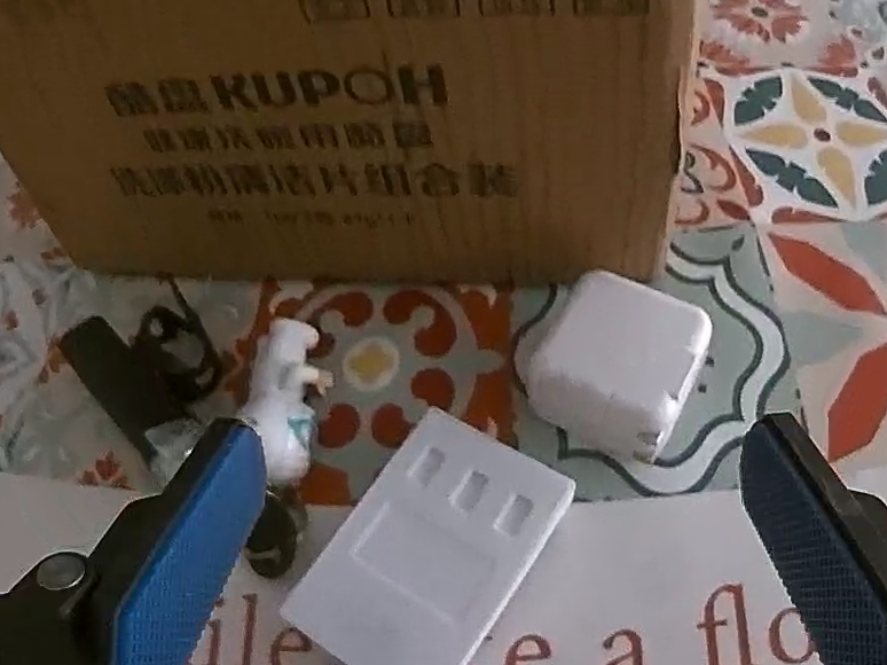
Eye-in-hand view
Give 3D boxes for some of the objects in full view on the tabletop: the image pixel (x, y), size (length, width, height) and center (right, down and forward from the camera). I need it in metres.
1. white cube charger: [621, 360], [0.044, 0.042, 0.029], [0.051, 0.014, 0.201] m

